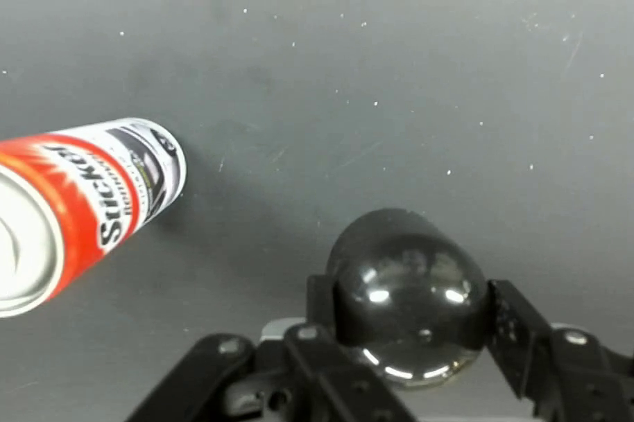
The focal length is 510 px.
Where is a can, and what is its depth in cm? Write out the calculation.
Location: (74, 194)
Edges: (18, 138), (48, 301)
Apparent span = √((48 - 18)² + (301 - 138)²) = 166 px
Physical span ≈ 5.5 cm
Depth = focal length × physical span / apparent span = 510 × 5.5 / 166 = 16.9 cm
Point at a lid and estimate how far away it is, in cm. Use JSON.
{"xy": [406, 277], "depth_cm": 15.1}
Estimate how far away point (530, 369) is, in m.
0.132
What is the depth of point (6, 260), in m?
0.151
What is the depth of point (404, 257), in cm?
15.5
